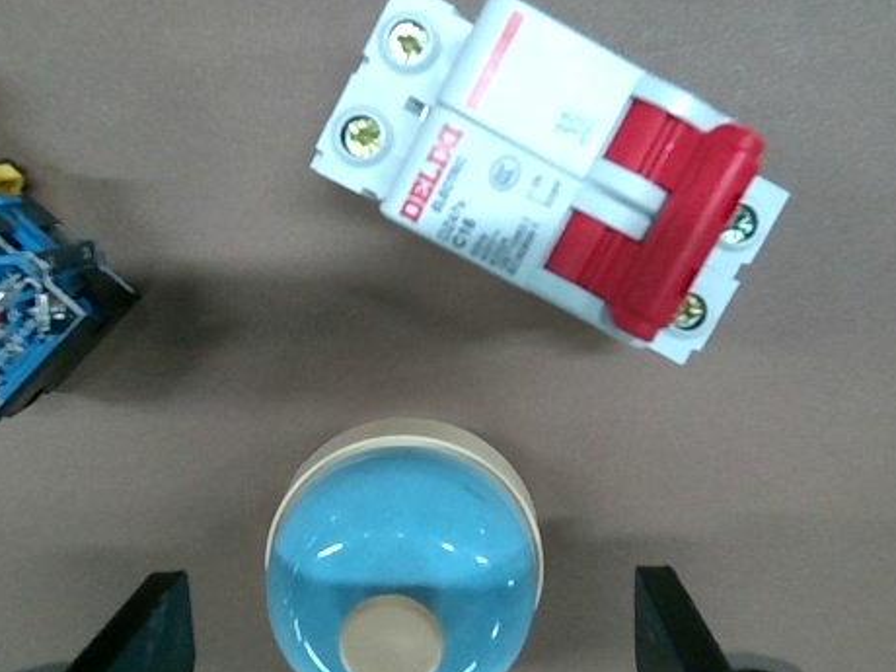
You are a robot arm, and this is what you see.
Left or right: where is the circuit breaker @ (507, 139) relative to the jaws?
a) left
b) right
b

Need the vertical delta between the gripper's pointing axis and the circuit breaker @ (507, 139) in tool coordinates.
a) 90 millimetres down
b) 90 millimetres up
b

